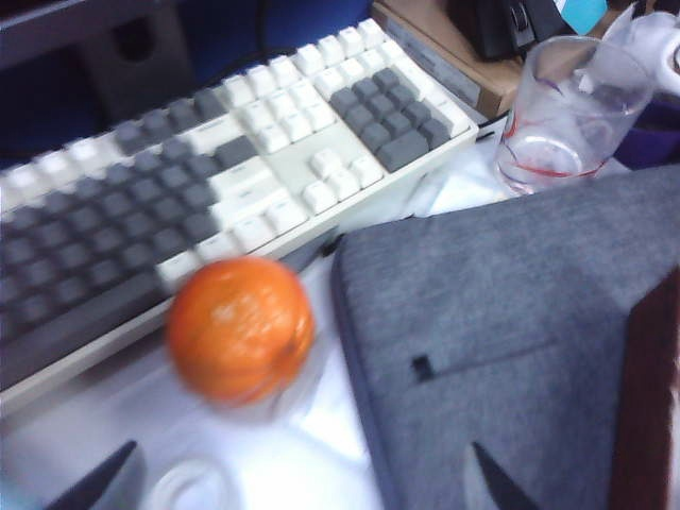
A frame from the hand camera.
Query: For the keyboard at pixel 214,181 and the orange at pixel 239,328, whose distance to the camera is larger?
Result: keyboard
Query: For the spot at pixel 424,249 and the spot at pixel 206,334, whose distance to the camera is larger?
Result: spot at pixel 424,249
Query: For the spot at pixel 487,250 and the spot at pixel 439,395, whose distance to the camera is larger?
Result: spot at pixel 487,250
Query: For the spot at pixel 94,138 and the spot at pixel 118,419, whose distance to the camera is larger?
Result: spot at pixel 94,138
Query: I'd like the distance from the camera to the spot at pixel 574,339. Use cm. Leave out the unit.
Result: 26.2
